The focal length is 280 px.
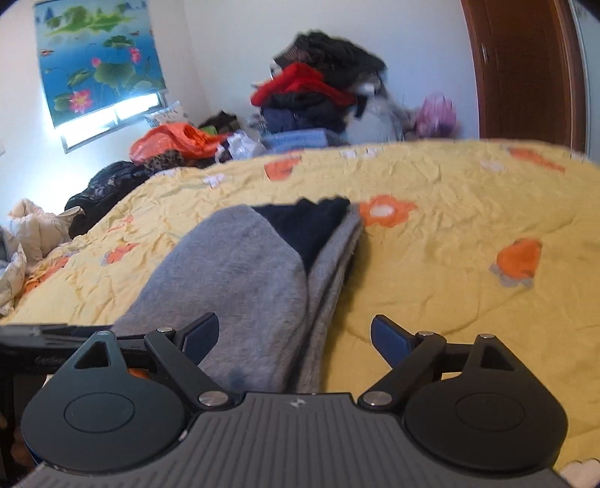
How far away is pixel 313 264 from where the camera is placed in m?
0.232

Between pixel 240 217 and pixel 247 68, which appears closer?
pixel 240 217

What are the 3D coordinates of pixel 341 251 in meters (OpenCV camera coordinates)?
(0.038, 0.001, 0.237)

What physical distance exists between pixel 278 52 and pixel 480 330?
8.924ft

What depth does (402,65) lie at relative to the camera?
1771 millimetres

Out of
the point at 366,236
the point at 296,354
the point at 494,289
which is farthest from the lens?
the point at 366,236

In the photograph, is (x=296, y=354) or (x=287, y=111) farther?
(x=287, y=111)

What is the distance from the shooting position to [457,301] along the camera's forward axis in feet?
0.667

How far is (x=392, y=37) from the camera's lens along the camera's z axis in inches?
65.19

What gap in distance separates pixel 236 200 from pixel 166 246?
6.56 inches

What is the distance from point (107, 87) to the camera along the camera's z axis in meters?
1.669

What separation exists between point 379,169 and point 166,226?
409mm

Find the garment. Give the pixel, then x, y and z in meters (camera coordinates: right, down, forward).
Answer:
(240, 278), at (-0.050, 0.024, 0.242)

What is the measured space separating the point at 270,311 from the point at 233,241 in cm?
11.8

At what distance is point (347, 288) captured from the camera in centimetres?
25.0

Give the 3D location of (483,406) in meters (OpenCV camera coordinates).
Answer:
(0.042, 0.035, 0.046)

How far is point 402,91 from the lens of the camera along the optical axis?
6.210 ft

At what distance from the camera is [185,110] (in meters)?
2.475
